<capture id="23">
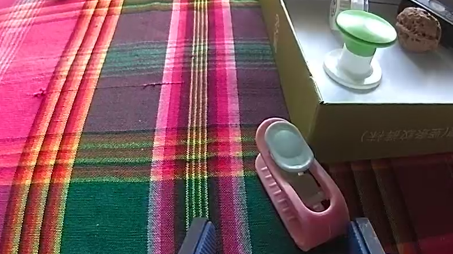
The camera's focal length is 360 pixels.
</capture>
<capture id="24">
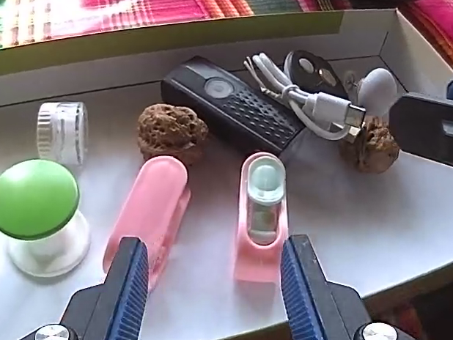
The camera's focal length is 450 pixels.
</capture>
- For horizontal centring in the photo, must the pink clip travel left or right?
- Right
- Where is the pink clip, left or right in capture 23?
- Right
